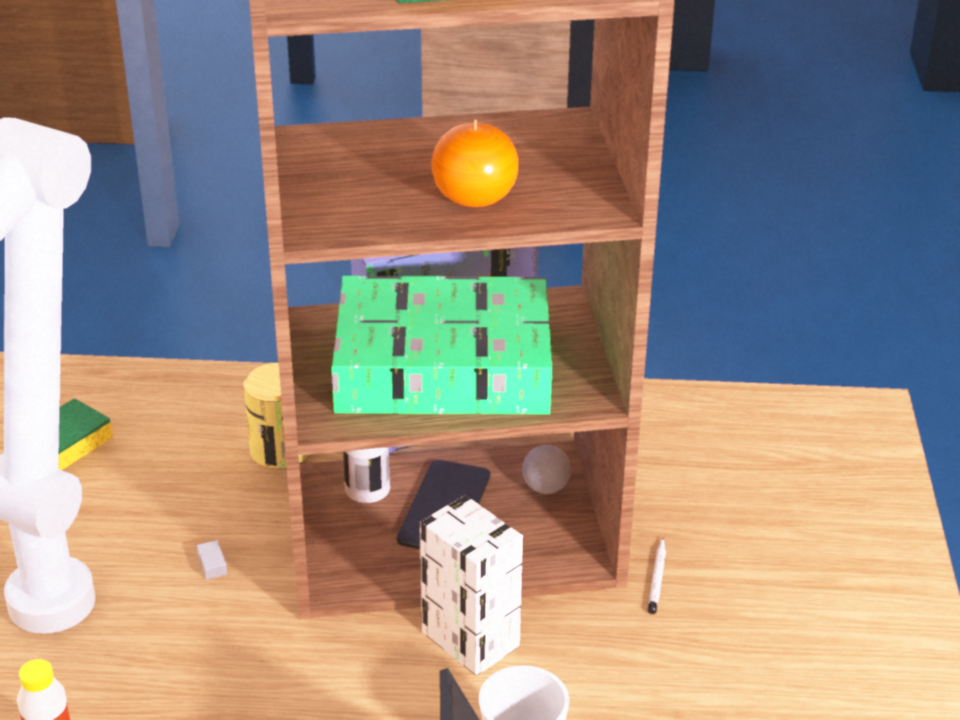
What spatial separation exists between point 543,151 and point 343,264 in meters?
2.06

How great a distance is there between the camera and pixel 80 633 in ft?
5.78

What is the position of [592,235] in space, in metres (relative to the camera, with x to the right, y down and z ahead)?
(0.106, -0.117, 1.549)

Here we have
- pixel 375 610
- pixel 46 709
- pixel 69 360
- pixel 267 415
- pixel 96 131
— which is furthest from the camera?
pixel 96 131

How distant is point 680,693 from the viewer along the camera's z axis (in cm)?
169.7

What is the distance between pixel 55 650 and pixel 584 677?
0.56 m

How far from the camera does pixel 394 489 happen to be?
1937 millimetres

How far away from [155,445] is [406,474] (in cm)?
31.8

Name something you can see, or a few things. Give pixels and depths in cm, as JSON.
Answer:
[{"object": "box", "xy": [442, 345], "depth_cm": 168.2}, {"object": "bottle", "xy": [41, 693], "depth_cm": 156.1}]

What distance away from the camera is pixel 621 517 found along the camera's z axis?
1.76 meters

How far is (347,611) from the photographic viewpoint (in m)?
1.78

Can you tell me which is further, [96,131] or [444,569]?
[96,131]

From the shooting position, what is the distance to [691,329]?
3.50 metres

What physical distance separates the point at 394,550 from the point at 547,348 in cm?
32.8

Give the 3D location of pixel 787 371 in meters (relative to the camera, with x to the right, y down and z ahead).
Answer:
(0.630, 0.024, 3.381)

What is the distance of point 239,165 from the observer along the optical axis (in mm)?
4065

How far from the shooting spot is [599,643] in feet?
5.76

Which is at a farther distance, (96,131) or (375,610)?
(96,131)
